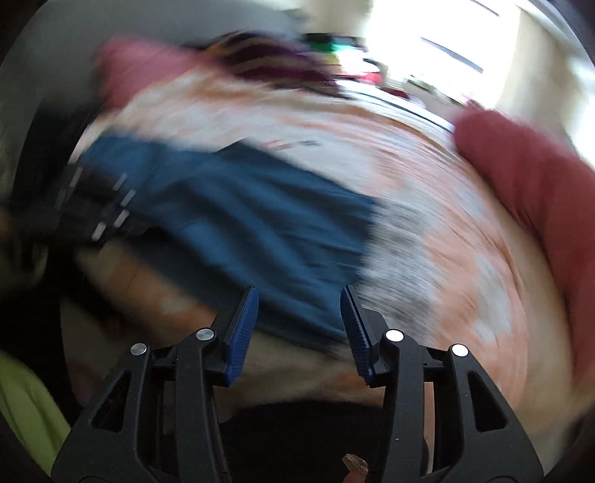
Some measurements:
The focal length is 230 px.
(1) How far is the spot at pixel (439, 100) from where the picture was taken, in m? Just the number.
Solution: 1.999
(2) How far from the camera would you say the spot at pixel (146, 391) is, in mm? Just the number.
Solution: 46
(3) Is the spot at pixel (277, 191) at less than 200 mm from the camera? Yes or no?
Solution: no
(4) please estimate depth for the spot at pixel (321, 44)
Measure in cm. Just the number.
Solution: 143.4
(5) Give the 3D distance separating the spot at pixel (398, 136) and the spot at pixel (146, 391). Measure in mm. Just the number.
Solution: 742
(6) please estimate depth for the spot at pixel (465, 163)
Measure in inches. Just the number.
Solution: 23.0
